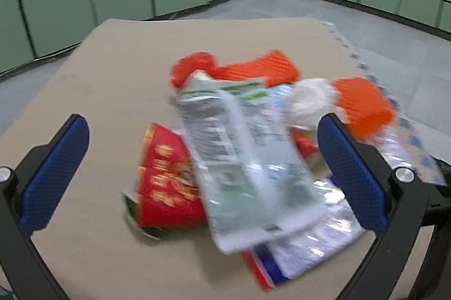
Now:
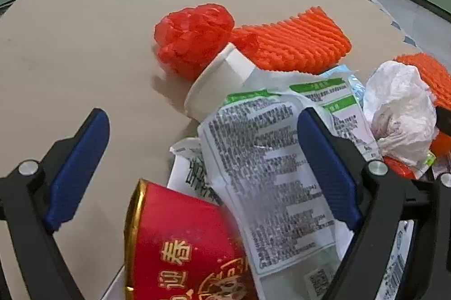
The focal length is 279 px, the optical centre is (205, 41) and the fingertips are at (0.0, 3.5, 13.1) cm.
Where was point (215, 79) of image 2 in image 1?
[187, 88]
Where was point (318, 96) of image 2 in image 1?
[239, 92]
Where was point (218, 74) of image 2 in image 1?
[189, 85]
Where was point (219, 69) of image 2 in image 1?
[191, 83]
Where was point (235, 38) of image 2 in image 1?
[214, 70]
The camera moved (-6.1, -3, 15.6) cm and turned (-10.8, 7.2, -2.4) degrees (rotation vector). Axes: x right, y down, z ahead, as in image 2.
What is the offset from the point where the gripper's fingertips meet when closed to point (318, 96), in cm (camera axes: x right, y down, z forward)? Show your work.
In image 1: (239, 92)
Lens distortion: large, but it has little effect on this depth
Corrected for the turn = (239, 92) rotated by (10.8, -7.2, 2.4) degrees = (202, 39)
Parallax in x = 202 - 318 = -116 px
Pixels from centre = 202 - 205 = -3 px
Depth = (focal length * move right - pixels from centre * move ahead) / parallax = (279 * (-6.1) - (-3) * 15.6) / (-116) = (-1701.9 - (-46.8)) / (-116) = -1655.1 / (-116) = 14.3 cm
Right of the camera ≈ 6.2 cm
Down from the camera ≈ 3.0 cm
Offset = (right, down, depth) - fingertips = (6.2, 3.0, 14.3) - (0.0, 3.5, 13.1) = (6.2, -0.5, 1.2) cm
Between the fingers? no
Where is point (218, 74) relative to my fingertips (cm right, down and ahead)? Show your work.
In image 1: (189, 85)
Lens distortion: small
Corrected for the turn = (189, 85) rotated by (10.8, -7.2, 2.4) degrees = (153, 31)
Parallax in x = 153 - 218 = -65 px
Pixels from centre = 153 - 205 = -52 px
Depth = (focal length * move right - pixels from centre * move ahead) / parallax = (279 * (-6.1) - (-52) * 15.6) / (-65) = (-1701.9 - (-811.2)) / (-65) = -890.7 / (-65) = 13.7 cm
Right of the camera = (x - centre x) * depth / focal length = (218 - 205) * 13.7 / 279 = 0.6 cm
Down from the camera = (y - centre y) * depth / focal length = (74 - 41) * 13.7 / 279 = 1.6 cm
Offset = (right, down, depth) - fingertips = (0.6, 1.6, 13.7) - (0.0, 3.5, 13.1) = (0.6, -1.9, 0.6) cm
Between the fingers? maybe
